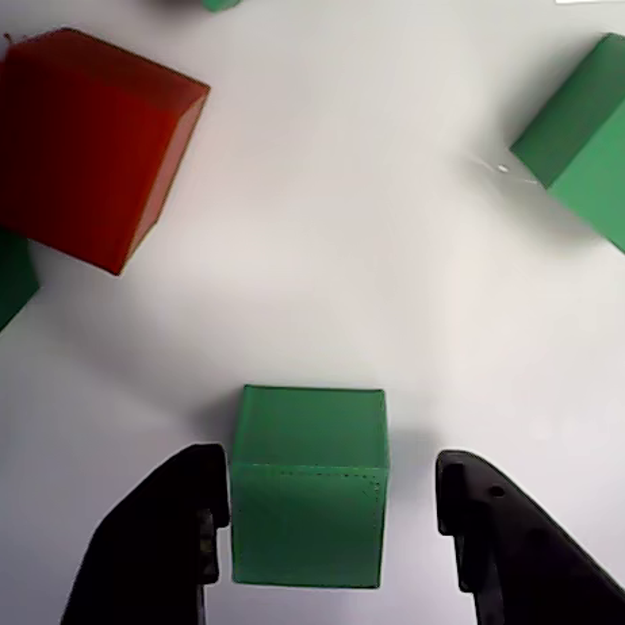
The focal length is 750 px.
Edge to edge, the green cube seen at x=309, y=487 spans 2.1 cm.
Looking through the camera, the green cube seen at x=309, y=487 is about 9.6 cm away.
